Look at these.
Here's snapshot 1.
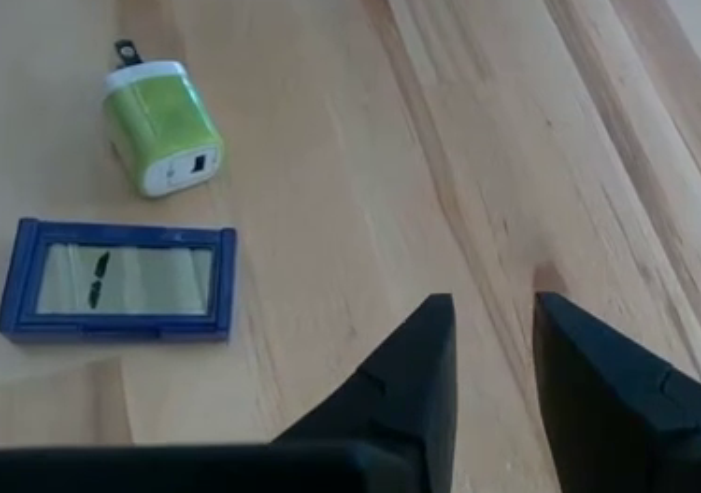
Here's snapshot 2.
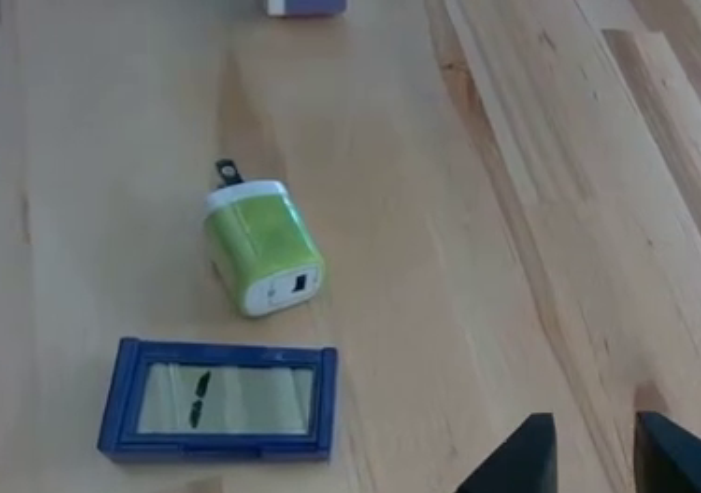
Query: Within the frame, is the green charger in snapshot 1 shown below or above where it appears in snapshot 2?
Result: above
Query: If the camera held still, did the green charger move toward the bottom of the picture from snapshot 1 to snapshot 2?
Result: yes
